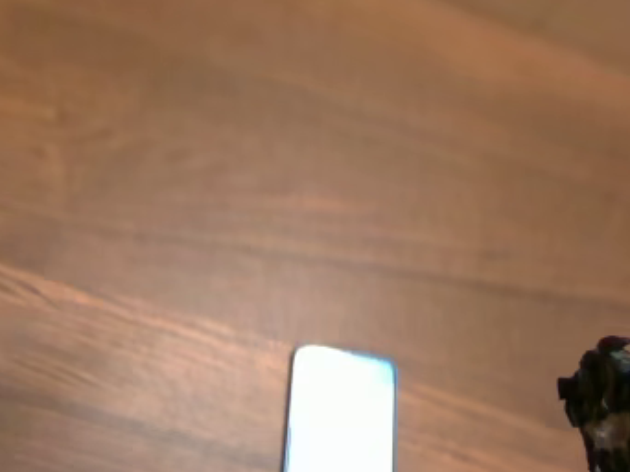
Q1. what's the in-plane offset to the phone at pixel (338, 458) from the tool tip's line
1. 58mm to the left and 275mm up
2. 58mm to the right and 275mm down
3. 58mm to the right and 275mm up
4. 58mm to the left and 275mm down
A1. 2

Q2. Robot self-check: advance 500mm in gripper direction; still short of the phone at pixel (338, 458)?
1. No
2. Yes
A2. 1

